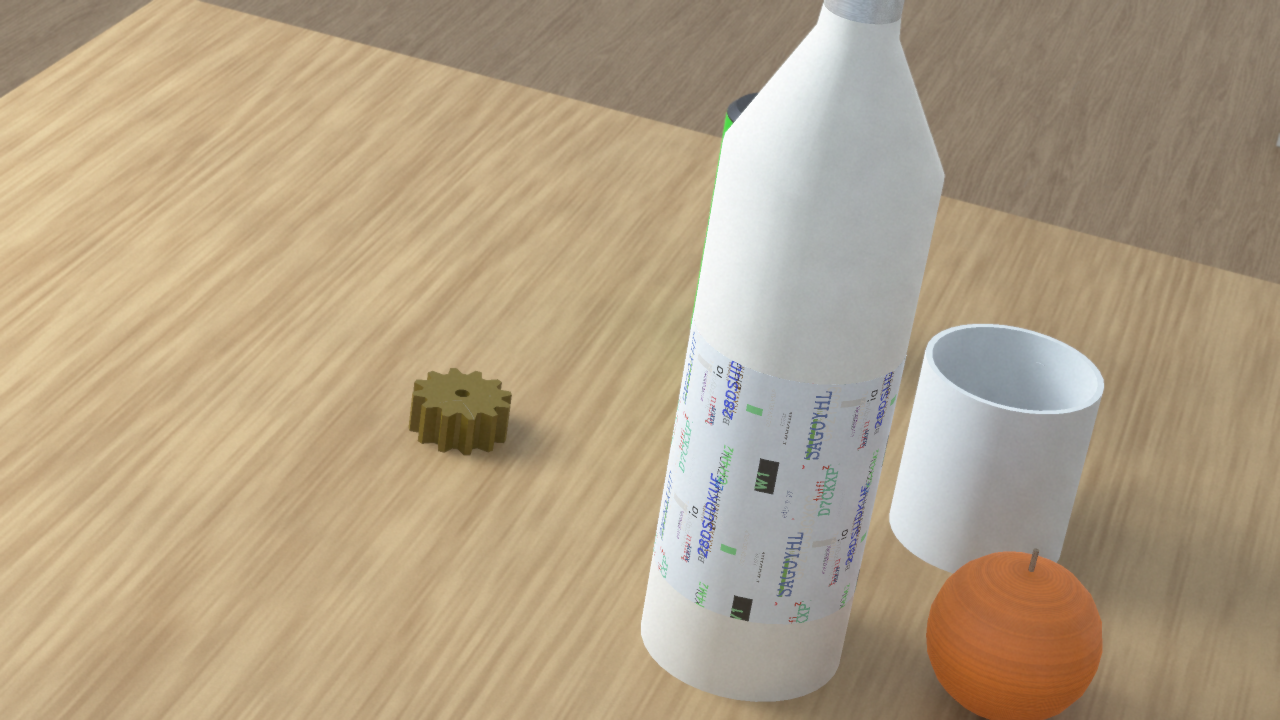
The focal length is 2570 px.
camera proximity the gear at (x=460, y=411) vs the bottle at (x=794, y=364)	the bottle
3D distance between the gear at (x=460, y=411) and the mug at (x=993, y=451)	10 in
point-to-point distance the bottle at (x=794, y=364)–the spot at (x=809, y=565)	4 in
